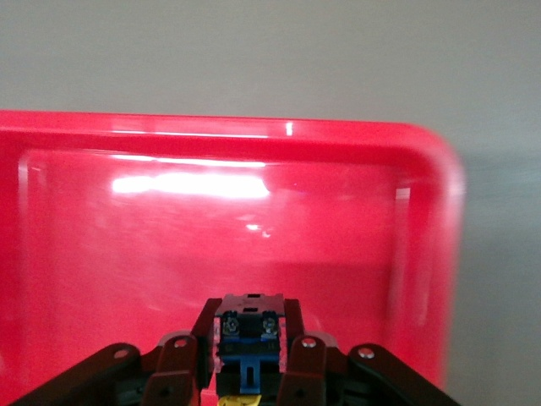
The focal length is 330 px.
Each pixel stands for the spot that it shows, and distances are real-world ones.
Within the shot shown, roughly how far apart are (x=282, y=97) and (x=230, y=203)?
8.2 centimetres

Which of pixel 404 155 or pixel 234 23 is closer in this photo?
pixel 404 155

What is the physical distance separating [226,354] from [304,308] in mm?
115

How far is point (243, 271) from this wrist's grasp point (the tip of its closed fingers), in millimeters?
75

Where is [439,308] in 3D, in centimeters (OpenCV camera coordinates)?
(10.1, 6.2, 19.8)

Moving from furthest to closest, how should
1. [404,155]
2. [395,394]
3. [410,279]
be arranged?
[410,279]
[404,155]
[395,394]

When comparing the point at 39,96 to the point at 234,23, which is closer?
the point at 234,23

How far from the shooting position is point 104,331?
253 mm

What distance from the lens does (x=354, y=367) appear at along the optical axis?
106 mm

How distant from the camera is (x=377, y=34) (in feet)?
0.702

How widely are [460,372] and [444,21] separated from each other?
237 mm

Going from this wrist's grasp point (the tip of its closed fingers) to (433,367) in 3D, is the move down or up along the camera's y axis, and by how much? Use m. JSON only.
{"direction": "down", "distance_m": 0.036}

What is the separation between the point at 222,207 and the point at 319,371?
155mm

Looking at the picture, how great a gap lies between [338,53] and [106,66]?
0.166 m

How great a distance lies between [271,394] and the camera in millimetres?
132

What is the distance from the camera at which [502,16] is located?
0.205 metres

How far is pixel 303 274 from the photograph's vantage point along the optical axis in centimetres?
23.2

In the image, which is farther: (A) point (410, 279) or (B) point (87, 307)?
(B) point (87, 307)

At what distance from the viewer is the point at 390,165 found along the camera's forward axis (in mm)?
213

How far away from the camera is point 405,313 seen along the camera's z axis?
22.1 centimetres

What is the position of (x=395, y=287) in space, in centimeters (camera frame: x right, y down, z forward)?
(8.4, 5.5, 22.5)

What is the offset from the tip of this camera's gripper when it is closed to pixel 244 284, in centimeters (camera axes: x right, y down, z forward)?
(-1.0, -0.6, 7.3)

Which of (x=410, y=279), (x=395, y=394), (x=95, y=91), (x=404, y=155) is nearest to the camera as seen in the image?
(x=395, y=394)

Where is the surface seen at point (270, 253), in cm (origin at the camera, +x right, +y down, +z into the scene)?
(-0.2, 3.3, 23.4)

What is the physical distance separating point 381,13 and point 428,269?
0.167 m

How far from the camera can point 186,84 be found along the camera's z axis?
0.759ft

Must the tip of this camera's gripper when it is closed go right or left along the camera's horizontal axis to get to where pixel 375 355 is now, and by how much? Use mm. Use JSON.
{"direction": "right", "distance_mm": 44}
